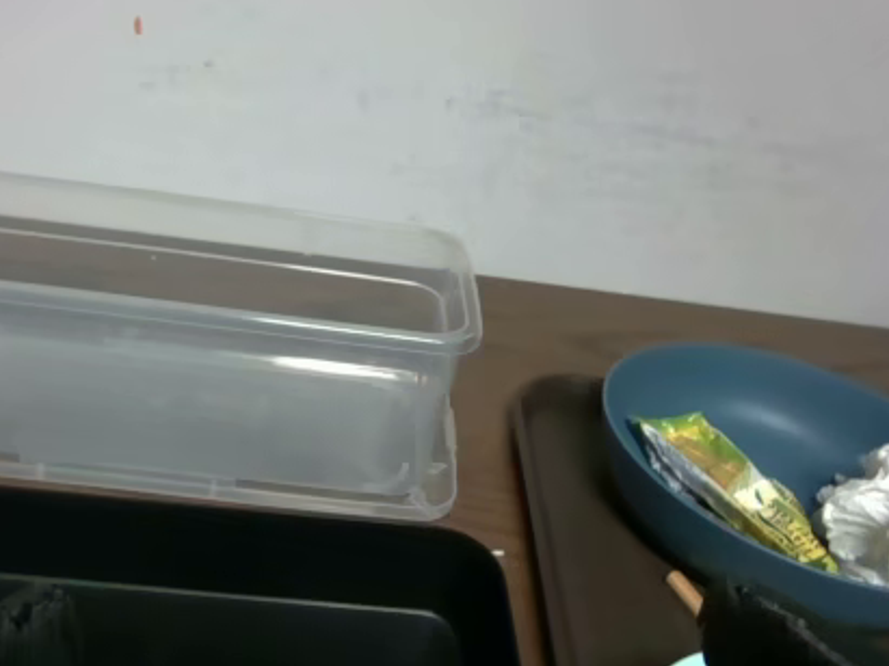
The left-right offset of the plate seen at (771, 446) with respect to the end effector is 233 mm right.
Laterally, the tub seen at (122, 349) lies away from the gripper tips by 119 mm left.
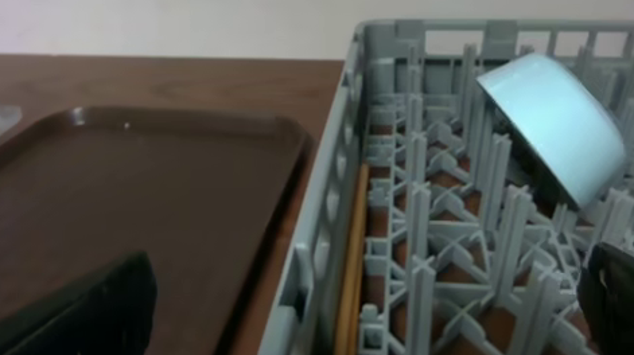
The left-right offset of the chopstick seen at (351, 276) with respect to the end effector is 7 mm left.
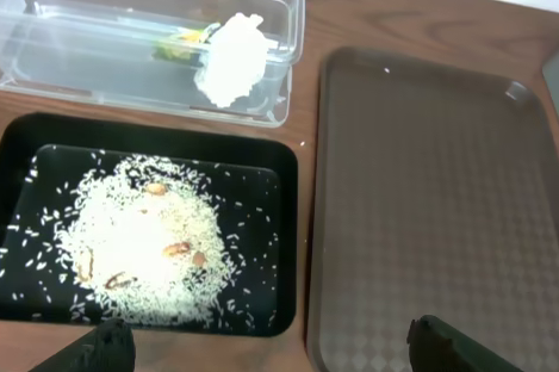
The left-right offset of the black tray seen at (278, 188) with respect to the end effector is 10 mm right.
